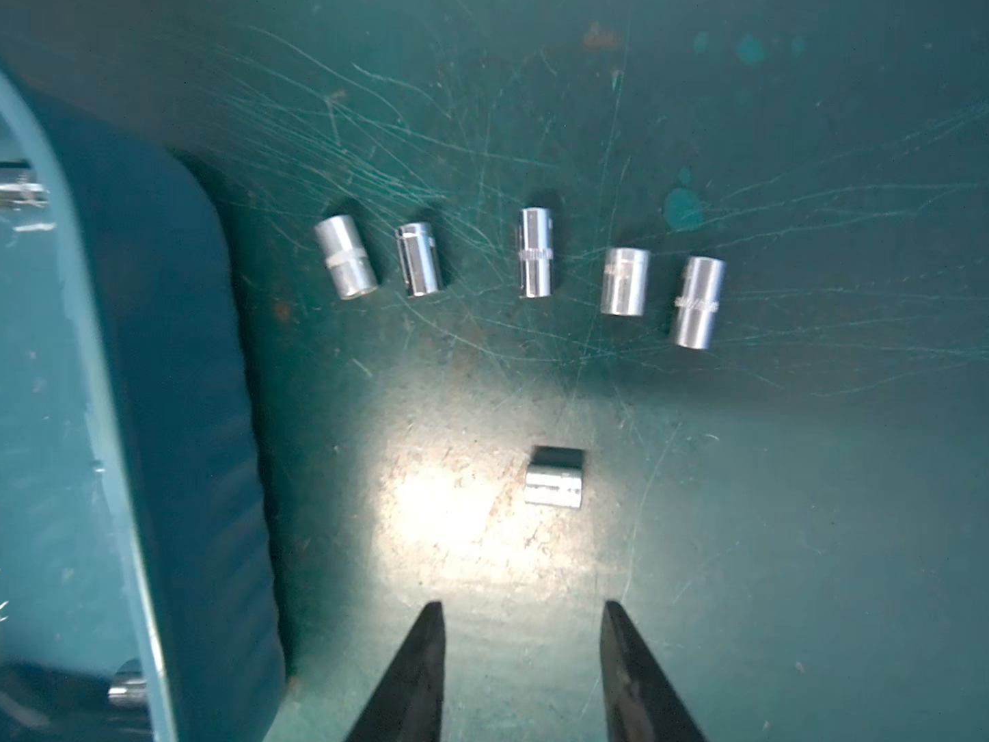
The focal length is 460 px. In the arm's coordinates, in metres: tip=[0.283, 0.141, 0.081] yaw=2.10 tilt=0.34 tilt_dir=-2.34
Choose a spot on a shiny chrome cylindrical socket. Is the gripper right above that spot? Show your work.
Shiny chrome cylindrical socket: at (696, 304)
Going straight down, the gripper lands at: (530, 507)
Error right in the picture ≈ 0.051 m
Error up in the picture ≈ 0.067 m
Picture right, in the arm's axes = (cos(yaw), sin(yaw)) = (cos(2.10), sin(2.10)) = (-0.505, 0.863)
Picture up, in the arm's axes = (-sin(yaw), cos(yaw)) = (-0.863, -0.505)
Move = error right × picture right + error up × picture up = 0.051 × (-0.505, 0.863) + 0.067 × (-0.863, -0.505) = (-0.084, 0.010) m
Target = tip + move = (0.283, 0.141) + (-0.084, 0.010) = (0.199, 0.151) m
Distance to move = √((-0.084)² + 0.010²) = 0.085 m
Lined up (within 0.02 m)? 0.085 ≥ 0.02, so no
